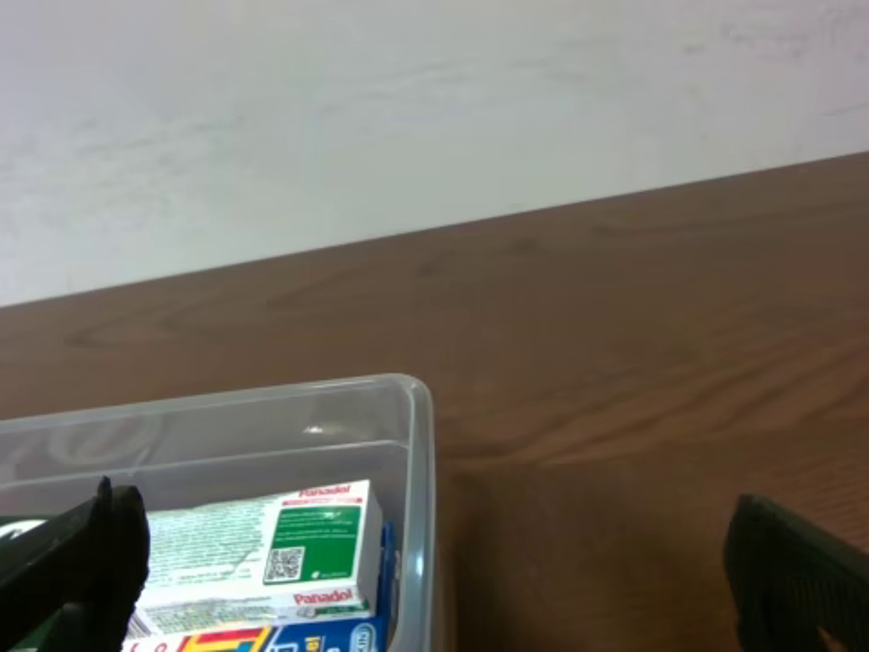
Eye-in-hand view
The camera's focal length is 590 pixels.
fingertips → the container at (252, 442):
0.190 meters
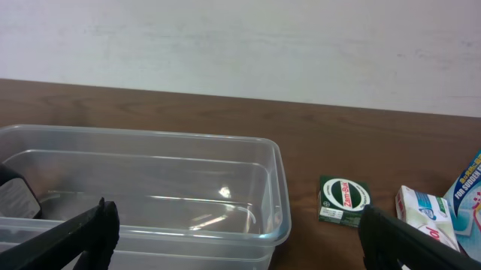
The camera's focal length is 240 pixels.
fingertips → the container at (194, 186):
0.222 meters
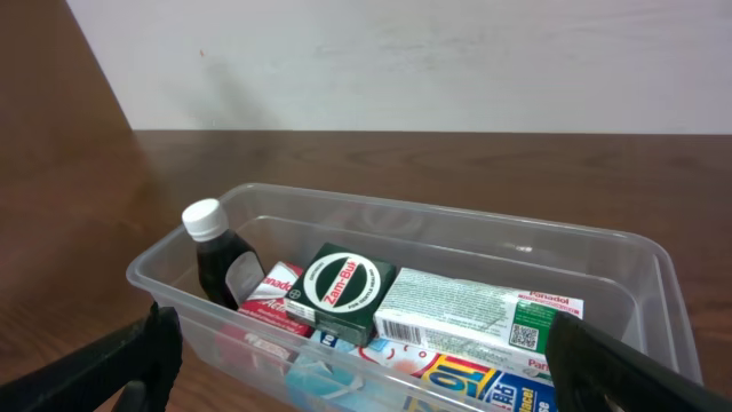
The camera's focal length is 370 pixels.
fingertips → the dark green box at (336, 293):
0.172 meters
